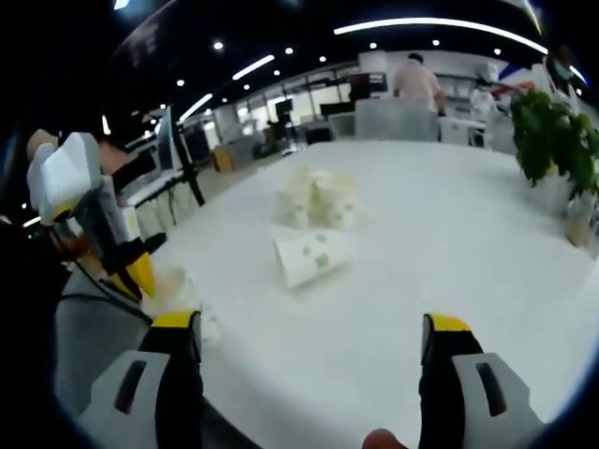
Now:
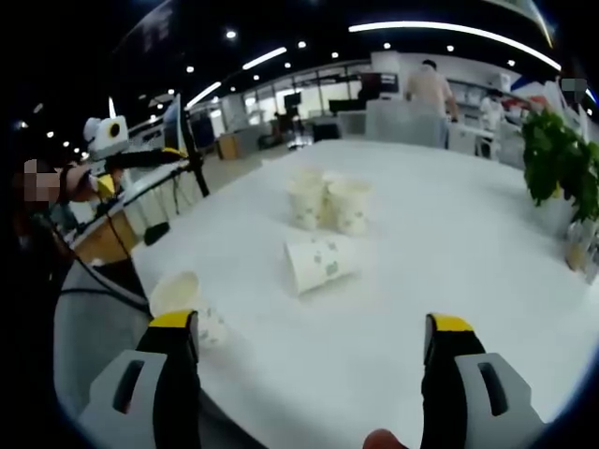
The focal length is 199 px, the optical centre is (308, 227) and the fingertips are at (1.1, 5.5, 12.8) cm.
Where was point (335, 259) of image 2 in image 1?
[326, 252]
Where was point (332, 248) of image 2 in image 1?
[323, 242]
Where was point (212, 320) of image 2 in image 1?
[205, 319]
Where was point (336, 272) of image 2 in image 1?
[327, 265]
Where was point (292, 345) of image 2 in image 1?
[285, 341]
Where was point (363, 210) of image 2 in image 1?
[353, 205]
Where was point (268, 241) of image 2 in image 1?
[260, 243]
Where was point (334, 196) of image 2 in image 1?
[323, 192]
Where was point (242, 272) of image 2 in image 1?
[236, 272]
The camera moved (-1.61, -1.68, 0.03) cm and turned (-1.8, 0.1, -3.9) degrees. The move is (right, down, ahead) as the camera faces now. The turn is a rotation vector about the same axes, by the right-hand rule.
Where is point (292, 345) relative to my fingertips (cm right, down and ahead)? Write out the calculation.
In image 1: (285, 341)
Lens distortion: too large to triangulate
Depth ≈ 19.7 cm
Right of the camera ≈ -1.8 cm
Down from the camera ≈ 13.4 cm
From the fingertips = (right, down, depth) - fingertips = (-1.8, 13.4, 19.7) - (1.1, 5.5, 12.8) = (-2.9, 7.9, 6.9) cm
Between the fingers? no
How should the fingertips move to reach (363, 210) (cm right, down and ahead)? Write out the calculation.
In image 1: (353, 205)
Lens distortion: small
With the camera's turn undone = (353, 205) rotated by (1.8, -0.1, 3.9) degrees = (354, 202)
Disparity in x = 354 - 363 = -9 px, too small to triangulate
Depth ≈ 32.6 cm
Right of the camera ≈ 9.3 cm
Down from the camera ≈ -2.8 cm
From the fingertips = (right, down, depth) - fingertips = (9.3, -2.8, 32.6) - (1.1, 5.5, 12.8) = (8.2, -8.3, 19.8) cm
Between the fingers? no
